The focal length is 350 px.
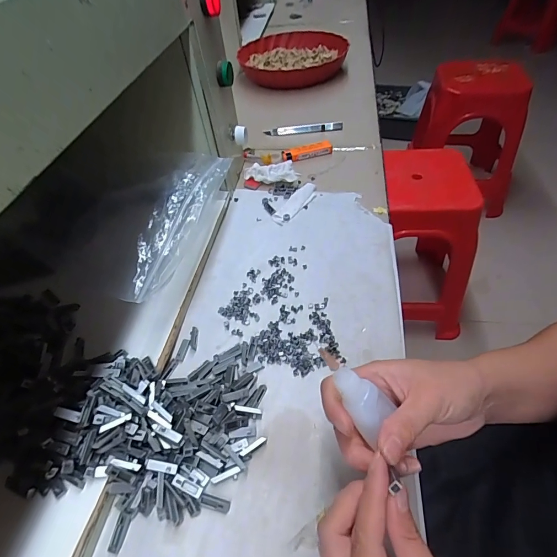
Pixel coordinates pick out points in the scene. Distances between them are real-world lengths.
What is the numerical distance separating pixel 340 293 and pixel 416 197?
1.928ft

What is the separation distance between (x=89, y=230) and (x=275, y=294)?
0.24 meters

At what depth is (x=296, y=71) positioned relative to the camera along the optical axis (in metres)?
0.68

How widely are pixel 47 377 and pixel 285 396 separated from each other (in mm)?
208

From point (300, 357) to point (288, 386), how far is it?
1.20 inches

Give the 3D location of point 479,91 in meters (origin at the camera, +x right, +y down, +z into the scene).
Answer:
(0.635, -0.590, 1.121)

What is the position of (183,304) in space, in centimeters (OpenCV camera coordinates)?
(-10.1, 2.7, 37.7)

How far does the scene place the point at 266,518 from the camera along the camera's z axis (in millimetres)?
259

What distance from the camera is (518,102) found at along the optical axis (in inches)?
49.79

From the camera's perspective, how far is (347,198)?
0.48 m

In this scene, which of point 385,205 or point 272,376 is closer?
point 272,376

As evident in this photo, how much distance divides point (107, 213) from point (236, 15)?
64.7 cm

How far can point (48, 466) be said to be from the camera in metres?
0.27

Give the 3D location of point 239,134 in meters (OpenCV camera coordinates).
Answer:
(-0.054, -0.202, 0.497)

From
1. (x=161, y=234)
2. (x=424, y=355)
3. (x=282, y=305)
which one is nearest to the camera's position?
(x=161, y=234)

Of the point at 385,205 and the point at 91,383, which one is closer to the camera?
the point at 91,383

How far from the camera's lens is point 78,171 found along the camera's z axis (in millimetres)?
453

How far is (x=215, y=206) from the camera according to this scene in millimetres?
464

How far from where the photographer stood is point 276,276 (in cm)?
41.0

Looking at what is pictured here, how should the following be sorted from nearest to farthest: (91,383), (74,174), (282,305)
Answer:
(91,383)
(282,305)
(74,174)

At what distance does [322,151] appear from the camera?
1.831 ft

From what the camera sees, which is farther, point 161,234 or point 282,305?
point 282,305

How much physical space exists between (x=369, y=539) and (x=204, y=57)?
46.8 cm
